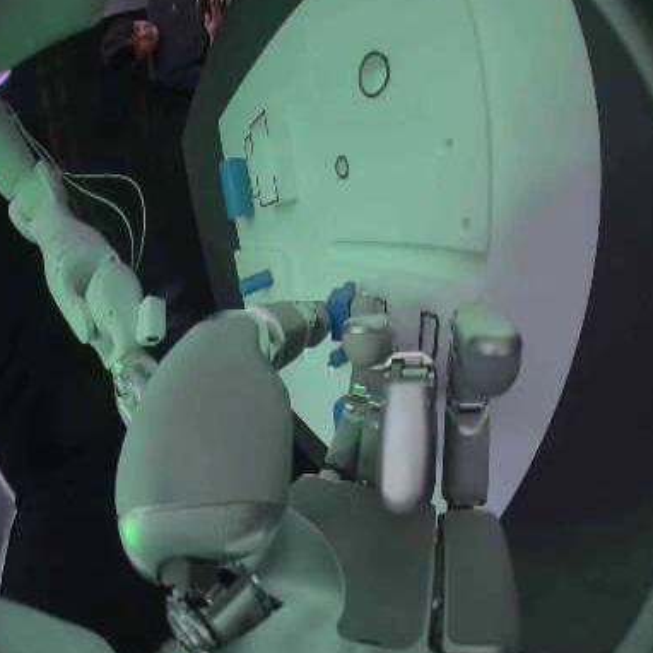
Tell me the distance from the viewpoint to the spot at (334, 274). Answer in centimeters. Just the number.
19

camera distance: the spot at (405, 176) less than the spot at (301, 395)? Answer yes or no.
Yes

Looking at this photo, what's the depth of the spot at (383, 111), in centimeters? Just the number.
11

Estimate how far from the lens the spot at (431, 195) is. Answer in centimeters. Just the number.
10

